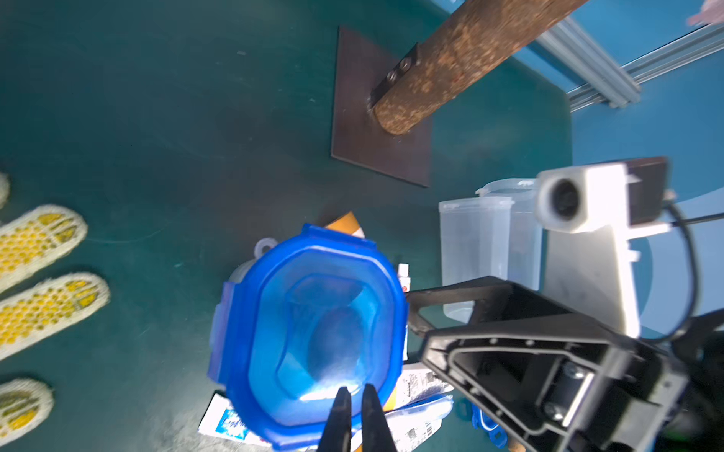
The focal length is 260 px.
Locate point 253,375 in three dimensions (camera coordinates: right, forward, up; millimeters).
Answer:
(-41, 92, -52)

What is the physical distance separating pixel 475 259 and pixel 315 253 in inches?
10.05

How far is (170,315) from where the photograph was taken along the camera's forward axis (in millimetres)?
190

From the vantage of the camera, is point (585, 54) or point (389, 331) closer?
point (389, 331)

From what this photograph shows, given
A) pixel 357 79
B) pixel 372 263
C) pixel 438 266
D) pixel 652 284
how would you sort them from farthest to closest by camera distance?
1. pixel 652 284
2. pixel 438 266
3. pixel 357 79
4. pixel 372 263

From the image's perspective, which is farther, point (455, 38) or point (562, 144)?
point (562, 144)

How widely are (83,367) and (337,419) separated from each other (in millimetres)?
206

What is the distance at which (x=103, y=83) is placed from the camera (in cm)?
18.7

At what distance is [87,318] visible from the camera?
16.7 cm

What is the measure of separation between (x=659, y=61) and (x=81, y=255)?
84.1cm

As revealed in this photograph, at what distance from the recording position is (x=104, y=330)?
0.560 feet

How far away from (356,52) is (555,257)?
0.905 feet

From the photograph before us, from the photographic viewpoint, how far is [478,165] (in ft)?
1.337

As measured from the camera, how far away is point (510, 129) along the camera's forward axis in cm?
46.0

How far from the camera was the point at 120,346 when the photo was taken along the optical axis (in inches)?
6.84

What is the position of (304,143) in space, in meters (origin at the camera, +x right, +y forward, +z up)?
(-0.058, 0.261, 0.075)

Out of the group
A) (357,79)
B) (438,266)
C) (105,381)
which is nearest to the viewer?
(105,381)

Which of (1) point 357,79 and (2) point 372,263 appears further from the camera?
(1) point 357,79

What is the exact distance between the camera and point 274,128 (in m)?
0.247

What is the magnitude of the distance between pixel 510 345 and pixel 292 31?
0.308 metres

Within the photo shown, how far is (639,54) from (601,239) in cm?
61.4

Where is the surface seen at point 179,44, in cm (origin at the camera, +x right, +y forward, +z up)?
(-14.6, 21.4, 13.5)

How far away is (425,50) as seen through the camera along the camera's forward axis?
23.0 cm
